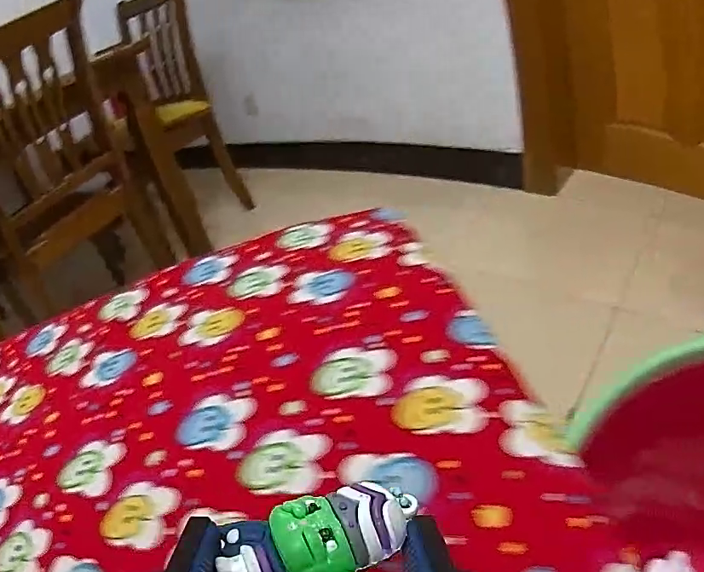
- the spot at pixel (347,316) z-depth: 11.8 inches
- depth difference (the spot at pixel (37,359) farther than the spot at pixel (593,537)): 7.4 inches
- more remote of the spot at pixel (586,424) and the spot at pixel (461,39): the spot at pixel (461,39)
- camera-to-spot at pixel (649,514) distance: 13.0 inches
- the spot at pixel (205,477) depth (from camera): 8.7 inches
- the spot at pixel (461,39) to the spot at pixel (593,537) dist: 61.6 inches
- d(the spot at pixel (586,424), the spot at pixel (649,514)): 6.5 inches
